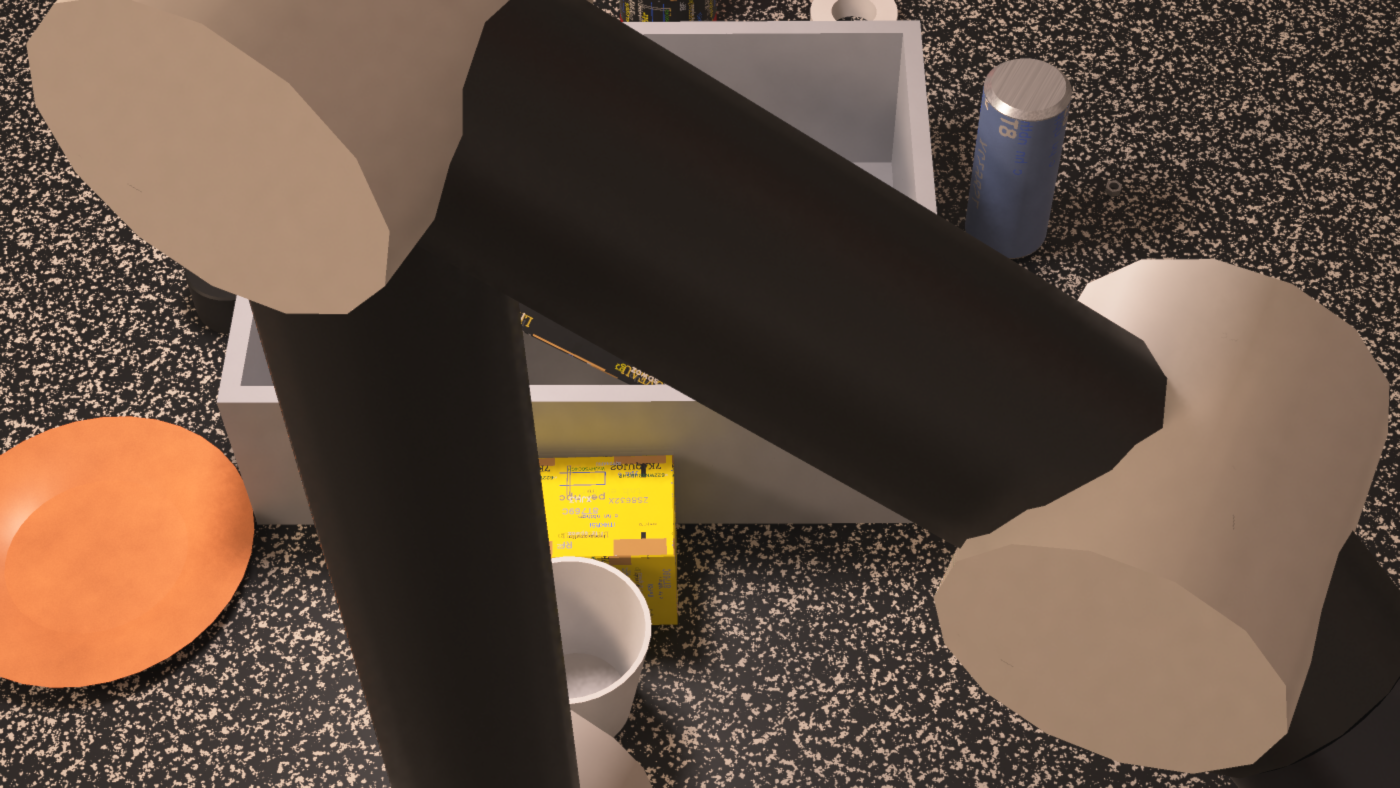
For the point at (777, 0) versus the plate at (114, 548), the deeper object is the point at (777, 0).
The distance between the lens and the point at (160, 222) is 0.54 m.
The z-distance from the camera to the point at (990, 271) is 0.56 m.
Of the point at (605, 536) and the point at (1096, 289), the one in front from the camera's view is the point at (1096, 289).
Taking depth into account, the plate at (114, 548) and the can at (1017, 155) are 0.59 m apart.
